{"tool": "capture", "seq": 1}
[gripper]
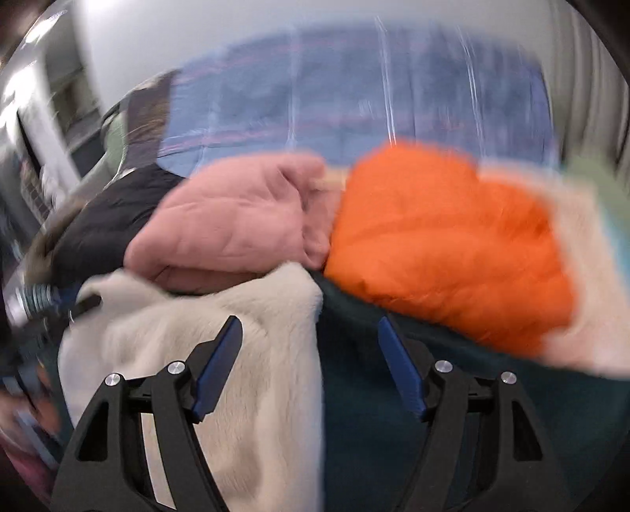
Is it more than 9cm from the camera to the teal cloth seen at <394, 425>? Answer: Yes
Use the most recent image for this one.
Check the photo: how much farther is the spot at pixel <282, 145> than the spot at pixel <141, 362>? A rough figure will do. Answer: Approximately 58cm
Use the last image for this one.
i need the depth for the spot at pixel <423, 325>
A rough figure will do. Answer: Approximately 14cm
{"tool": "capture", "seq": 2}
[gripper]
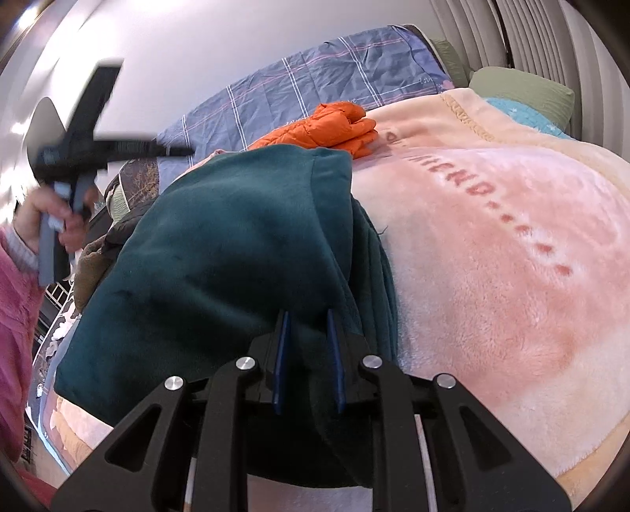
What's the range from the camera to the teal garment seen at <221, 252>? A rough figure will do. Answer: Approximately 12cm
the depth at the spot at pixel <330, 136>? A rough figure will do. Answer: Approximately 33cm
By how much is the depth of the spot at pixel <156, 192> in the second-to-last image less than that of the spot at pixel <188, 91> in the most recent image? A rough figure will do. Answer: 66cm
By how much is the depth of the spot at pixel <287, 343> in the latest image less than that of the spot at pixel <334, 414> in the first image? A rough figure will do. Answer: 4cm
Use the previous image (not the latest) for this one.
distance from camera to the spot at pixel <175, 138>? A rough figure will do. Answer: Approximately 77cm
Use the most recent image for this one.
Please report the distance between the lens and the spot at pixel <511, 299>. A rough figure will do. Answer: Approximately 12cm
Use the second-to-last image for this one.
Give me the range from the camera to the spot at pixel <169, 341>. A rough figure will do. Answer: Approximately 15cm
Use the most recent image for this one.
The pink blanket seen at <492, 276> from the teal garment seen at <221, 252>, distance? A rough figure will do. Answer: Approximately 18cm
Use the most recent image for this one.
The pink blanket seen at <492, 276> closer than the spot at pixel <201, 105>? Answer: Yes
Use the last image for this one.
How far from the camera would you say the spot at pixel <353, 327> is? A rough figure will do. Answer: Approximately 12cm
